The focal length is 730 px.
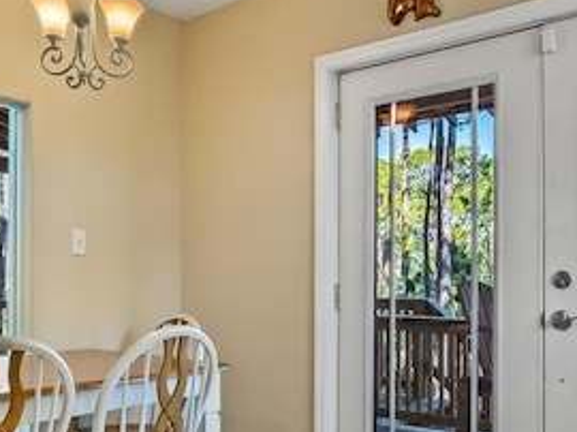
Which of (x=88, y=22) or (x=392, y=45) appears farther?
(x=392, y=45)

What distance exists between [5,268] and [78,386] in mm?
1077

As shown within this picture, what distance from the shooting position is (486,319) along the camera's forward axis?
2753 mm

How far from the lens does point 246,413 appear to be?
342 centimetres

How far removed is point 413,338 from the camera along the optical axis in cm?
294

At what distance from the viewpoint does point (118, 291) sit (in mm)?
3473

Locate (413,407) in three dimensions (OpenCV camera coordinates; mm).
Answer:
(499, 776, 2916)

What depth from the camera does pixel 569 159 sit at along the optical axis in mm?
2580

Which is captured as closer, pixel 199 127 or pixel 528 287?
pixel 528 287

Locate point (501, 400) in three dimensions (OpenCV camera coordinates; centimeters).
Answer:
(77, 68, 267)

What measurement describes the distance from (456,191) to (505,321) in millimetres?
534

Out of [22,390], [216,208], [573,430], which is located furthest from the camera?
[216,208]

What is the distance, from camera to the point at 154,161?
3.70 m

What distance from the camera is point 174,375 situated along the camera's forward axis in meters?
2.59

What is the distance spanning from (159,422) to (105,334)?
128 centimetres

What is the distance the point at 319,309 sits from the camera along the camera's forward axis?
3.17m

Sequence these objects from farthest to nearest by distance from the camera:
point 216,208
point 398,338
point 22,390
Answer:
1. point 216,208
2. point 398,338
3. point 22,390

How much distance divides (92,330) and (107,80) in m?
1.20

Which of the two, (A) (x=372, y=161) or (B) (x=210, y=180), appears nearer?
(A) (x=372, y=161)

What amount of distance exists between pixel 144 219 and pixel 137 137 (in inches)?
15.9

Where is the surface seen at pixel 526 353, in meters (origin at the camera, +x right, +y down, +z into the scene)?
(0.85, 0.50, 2.63)

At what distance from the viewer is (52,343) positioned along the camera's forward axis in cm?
320

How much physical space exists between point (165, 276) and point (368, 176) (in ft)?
4.05
